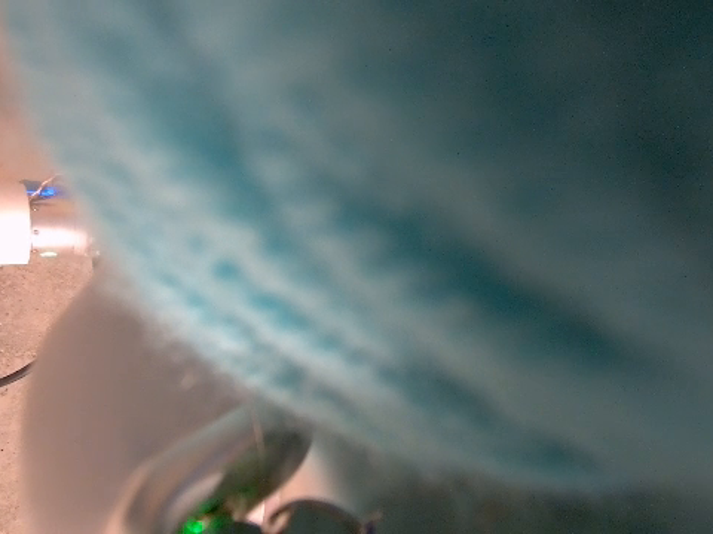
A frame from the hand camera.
[request] What's the depth of pixel 48,269 in this frame?
[reply] 82.6 centimetres
[request] What's the depth of pixel 21,200 in this frame?
[reply] 29.9 centimetres
[request] What's the depth of pixel 63,285 in this frame?
[reply] 84.6 centimetres
[request] What's the depth of pixel 9,344 in this frame?
[reply] 75.1 centimetres
[request] Compute the norm of the vector from pixel 21,200 to pixel 48,269.
[reply] 71.8 centimetres
[request] Work out how far pixel 63,285 is from pixel 9,344.
[reply] 16.3 centimetres
